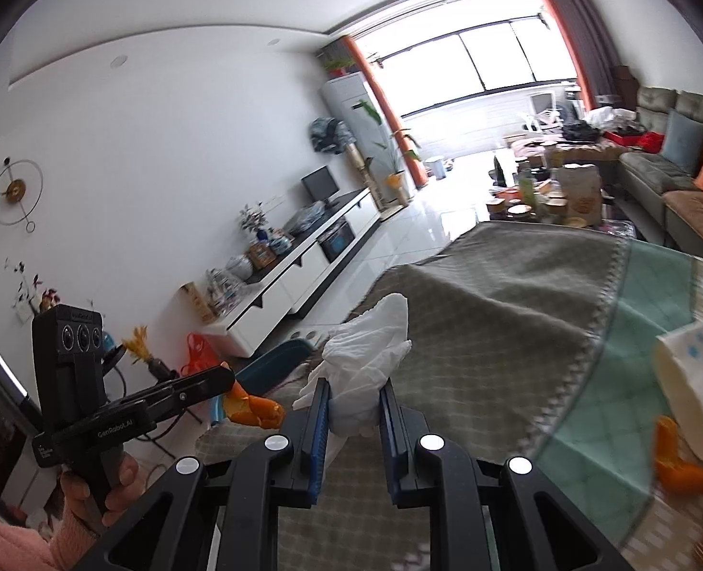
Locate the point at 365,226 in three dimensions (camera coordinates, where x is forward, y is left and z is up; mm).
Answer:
(2778, -134, 567)

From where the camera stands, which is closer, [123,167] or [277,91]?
[123,167]

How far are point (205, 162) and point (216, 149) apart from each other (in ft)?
0.546

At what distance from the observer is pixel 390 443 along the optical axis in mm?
78

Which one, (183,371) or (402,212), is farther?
(402,212)

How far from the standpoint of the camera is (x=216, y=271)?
1.797 meters

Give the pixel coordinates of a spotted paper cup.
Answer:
(697, 380)

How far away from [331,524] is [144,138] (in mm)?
2327

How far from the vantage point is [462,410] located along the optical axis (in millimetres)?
173

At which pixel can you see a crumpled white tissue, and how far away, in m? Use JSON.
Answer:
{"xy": [366, 361], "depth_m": 0.116}

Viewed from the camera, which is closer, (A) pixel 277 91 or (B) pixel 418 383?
(B) pixel 418 383

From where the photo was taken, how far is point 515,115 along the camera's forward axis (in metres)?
3.438

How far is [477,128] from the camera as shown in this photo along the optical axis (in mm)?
3858

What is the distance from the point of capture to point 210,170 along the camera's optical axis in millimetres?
1927

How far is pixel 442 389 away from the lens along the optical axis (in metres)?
0.193

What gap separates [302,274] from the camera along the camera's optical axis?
2.076 meters

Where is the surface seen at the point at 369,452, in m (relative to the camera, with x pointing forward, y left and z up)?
(0.178, -0.012, -0.113)

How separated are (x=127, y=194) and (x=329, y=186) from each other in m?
1.900

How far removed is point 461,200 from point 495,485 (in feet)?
9.897
